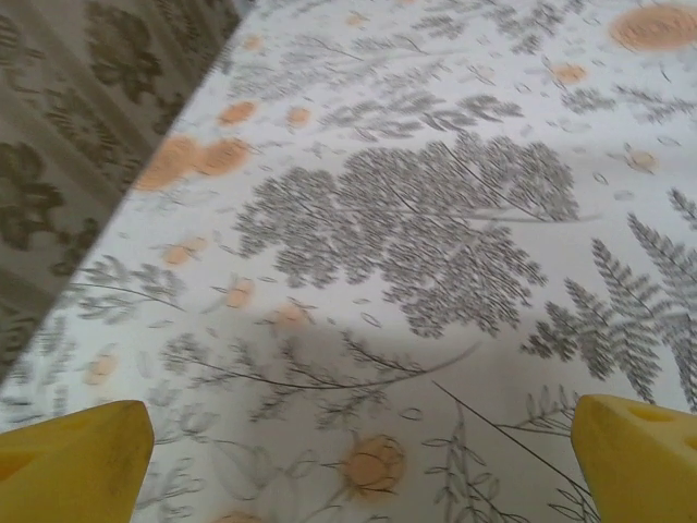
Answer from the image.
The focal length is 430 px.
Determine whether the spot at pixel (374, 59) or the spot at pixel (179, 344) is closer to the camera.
spot at pixel (179, 344)
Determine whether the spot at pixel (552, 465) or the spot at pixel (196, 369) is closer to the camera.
spot at pixel (552, 465)
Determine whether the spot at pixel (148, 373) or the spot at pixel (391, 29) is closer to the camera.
spot at pixel (148, 373)
